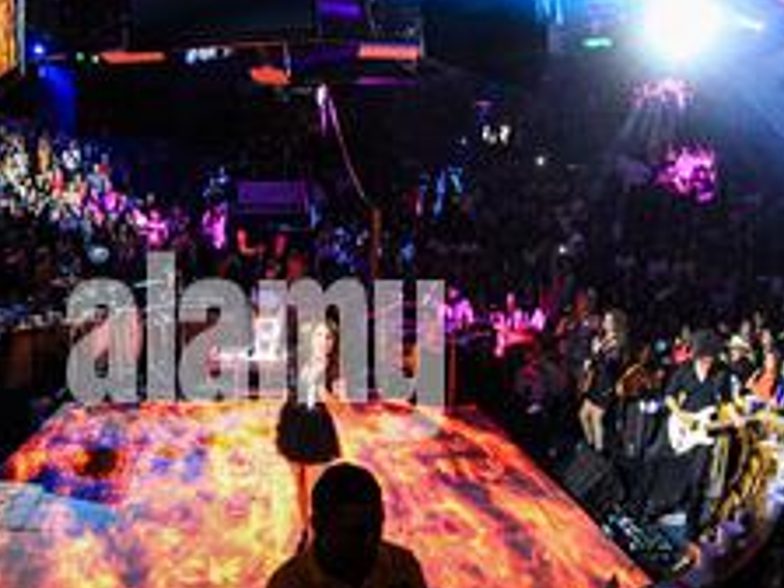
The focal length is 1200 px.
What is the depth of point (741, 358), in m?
8.820
